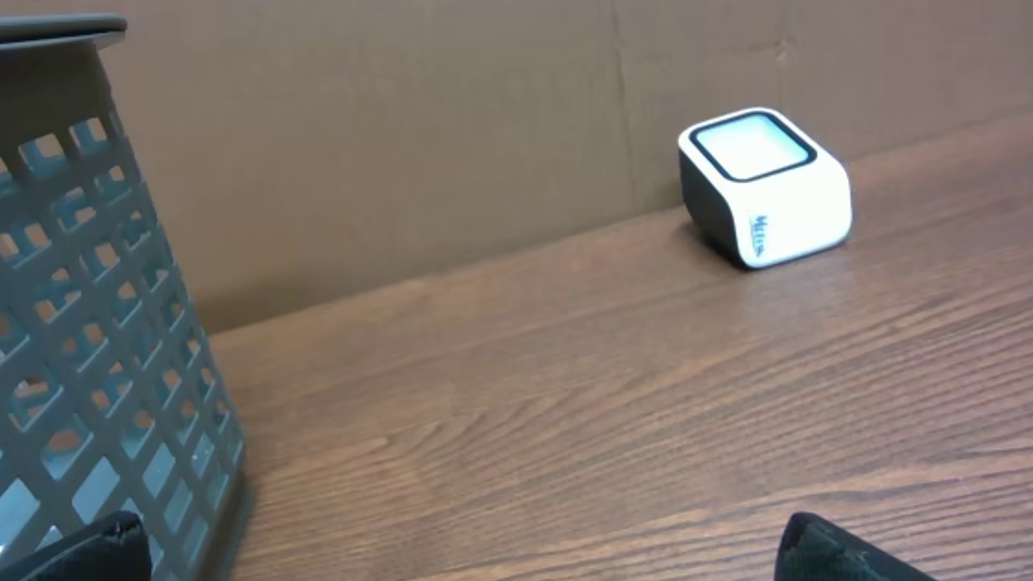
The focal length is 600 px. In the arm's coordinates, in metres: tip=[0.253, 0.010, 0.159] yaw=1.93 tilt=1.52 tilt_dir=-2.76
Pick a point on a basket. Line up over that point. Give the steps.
Basket: pixel (50, 417)
Where the gripper would land: below the image
Offset right in the image ≈ -0.156 m
Offset up in the image ≈ 0.106 m
Image right, in the arm's axes = (cos(yaw), sin(yaw)) = (cos(1.93), sin(1.93)) = (-0.352, 0.936)
Image up, in the arm's axes = (-sin(yaw), cos(yaw)) = (-0.936, -0.352)
Move = offset right * image right + offset up * image up = -0.156 * (-0.352, 0.936) + 0.106 * (-0.936, -0.352) = (-0.044, -0.183) m
Target = tip + move = (0.253, 0.010) + (-0.044, -0.183) = (0.209, -0.173) m
Distance to move = sqrt((-0.044)^2 + (-0.183)^2) = 0.188 m
Lined up already (within 0.02 m)? 0.188 >= 0.02, so no
